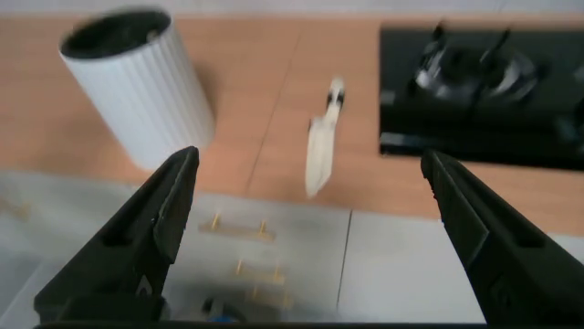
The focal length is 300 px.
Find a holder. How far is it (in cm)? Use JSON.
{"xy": [137, 82], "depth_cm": 37.1}
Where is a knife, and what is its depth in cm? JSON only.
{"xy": [321, 142], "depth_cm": 44.4}
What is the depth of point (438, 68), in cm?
53.0
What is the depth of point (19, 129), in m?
0.553
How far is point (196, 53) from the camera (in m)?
0.646
